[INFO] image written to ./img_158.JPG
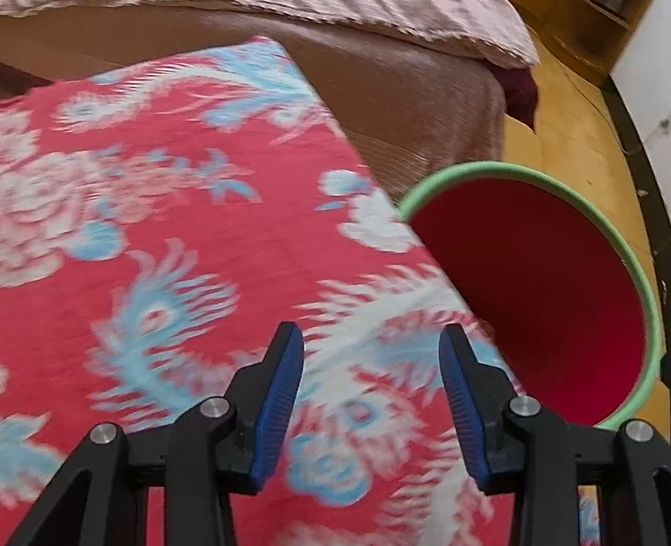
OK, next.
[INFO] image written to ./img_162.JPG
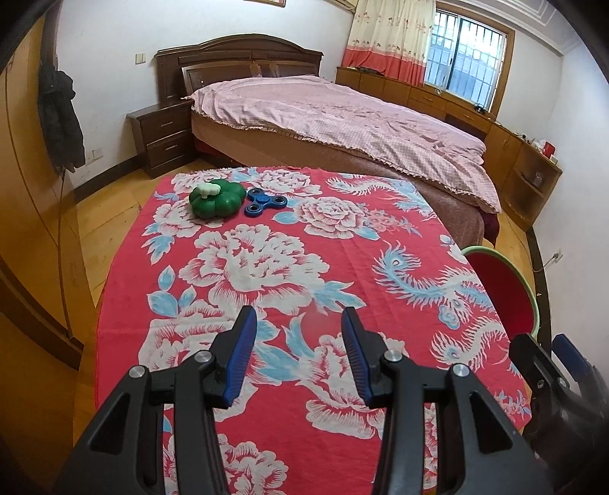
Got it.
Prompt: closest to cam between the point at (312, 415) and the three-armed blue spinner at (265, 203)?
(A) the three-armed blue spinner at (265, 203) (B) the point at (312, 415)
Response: (B)

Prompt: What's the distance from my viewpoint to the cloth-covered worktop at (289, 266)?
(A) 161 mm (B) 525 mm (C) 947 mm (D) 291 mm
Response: (D)

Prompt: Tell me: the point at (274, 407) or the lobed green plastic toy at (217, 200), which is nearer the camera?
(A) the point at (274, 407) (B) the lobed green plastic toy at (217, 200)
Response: (A)

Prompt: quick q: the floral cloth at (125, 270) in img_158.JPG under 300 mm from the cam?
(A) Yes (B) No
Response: (A)

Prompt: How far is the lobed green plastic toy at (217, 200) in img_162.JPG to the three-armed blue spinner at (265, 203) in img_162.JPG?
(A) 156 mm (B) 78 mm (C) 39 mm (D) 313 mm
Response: (B)

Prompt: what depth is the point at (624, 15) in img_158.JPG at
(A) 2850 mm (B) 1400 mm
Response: (B)

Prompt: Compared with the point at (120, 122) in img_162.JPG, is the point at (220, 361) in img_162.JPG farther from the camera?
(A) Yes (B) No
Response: (B)

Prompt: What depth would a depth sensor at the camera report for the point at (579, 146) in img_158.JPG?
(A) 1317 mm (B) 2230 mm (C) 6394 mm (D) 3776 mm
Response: (A)

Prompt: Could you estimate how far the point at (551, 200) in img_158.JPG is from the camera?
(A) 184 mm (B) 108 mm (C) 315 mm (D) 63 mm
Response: (C)

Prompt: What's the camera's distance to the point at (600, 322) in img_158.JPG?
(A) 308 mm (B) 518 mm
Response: (A)

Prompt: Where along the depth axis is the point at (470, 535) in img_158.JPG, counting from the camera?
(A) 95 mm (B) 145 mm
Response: (B)

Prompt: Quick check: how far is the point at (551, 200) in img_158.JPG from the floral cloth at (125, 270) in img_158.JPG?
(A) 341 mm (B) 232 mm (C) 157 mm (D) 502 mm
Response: (A)

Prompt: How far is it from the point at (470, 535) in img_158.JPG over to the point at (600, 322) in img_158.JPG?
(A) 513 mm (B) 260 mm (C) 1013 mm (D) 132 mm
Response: (B)

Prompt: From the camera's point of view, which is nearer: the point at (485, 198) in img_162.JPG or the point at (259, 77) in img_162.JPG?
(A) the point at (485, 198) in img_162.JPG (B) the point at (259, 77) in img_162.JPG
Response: (A)

